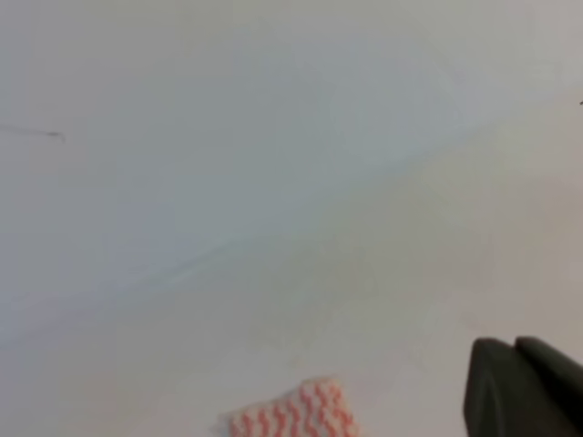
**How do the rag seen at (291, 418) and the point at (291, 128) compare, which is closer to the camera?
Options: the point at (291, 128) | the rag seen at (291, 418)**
the rag seen at (291, 418)

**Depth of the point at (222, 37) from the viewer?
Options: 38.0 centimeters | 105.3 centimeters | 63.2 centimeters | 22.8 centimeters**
38.0 centimeters

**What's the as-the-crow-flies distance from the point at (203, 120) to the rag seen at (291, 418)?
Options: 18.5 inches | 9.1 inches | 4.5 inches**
9.1 inches

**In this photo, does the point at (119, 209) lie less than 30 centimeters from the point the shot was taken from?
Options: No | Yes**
No

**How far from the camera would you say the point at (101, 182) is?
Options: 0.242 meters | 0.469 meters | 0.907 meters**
0.469 meters

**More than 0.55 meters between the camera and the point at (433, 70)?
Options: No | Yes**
No

